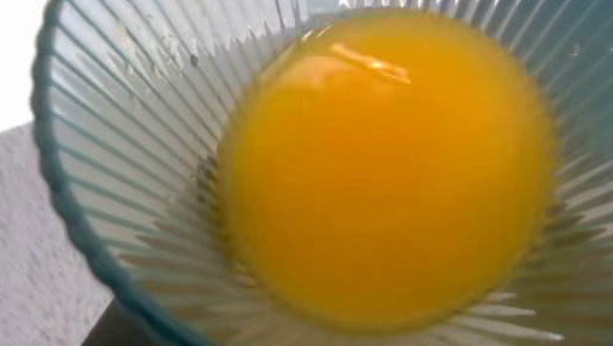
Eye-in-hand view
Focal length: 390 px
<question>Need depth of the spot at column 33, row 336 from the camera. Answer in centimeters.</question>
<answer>About 29.0 cm.</answer>
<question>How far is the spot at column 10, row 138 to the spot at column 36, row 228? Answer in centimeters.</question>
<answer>It comes to 10.8 cm.</answer>
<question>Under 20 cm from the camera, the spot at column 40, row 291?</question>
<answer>No.</answer>
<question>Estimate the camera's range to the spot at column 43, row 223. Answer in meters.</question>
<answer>That's 0.328 m.</answer>
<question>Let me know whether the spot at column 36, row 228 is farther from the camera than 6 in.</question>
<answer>Yes.</answer>
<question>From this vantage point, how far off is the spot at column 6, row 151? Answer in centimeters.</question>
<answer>The spot at column 6, row 151 sits about 37.1 cm away.</answer>
